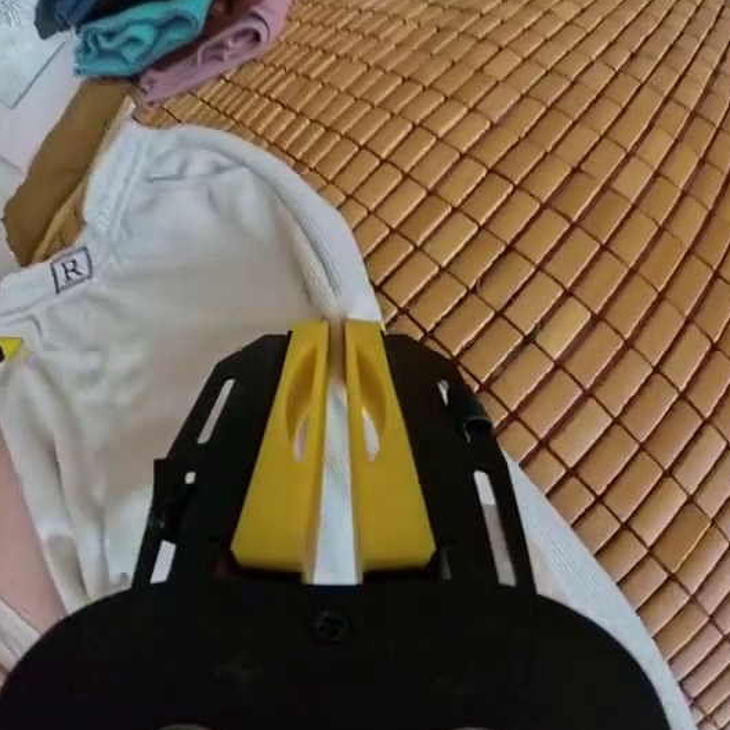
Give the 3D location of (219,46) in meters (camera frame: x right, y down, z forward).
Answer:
(-0.160, -0.355, 0.321)

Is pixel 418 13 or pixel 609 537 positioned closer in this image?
pixel 609 537

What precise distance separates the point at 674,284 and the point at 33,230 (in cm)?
68.8

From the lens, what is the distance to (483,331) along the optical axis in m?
0.215

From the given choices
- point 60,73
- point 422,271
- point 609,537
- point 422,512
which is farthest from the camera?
point 60,73

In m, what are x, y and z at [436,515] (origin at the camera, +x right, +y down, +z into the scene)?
(0.013, 0.027, 0.068)

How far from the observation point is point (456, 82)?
24.9 centimetres

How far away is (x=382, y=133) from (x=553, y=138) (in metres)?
0.126

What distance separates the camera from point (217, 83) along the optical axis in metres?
0.344

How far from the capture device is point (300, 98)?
295 millimetres

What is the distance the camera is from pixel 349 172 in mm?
262

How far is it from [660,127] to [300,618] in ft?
1.082

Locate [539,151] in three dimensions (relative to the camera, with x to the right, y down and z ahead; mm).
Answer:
(120, -139, 221)

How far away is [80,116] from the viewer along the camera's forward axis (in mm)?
380

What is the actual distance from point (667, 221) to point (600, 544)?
7.47 inches

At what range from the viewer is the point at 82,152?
0.385 m

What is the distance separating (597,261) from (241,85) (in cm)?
38.0

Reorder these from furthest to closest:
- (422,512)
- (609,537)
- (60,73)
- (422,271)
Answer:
1. (60,73)
2. (422,271)
3. (609,537)
4. (422,512)

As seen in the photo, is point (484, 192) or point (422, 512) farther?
point (484, 192)

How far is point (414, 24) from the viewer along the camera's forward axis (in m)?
0.276

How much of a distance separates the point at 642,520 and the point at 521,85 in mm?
299

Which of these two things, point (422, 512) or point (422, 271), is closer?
point (422, 512)

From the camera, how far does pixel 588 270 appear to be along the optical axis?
20.2 cm
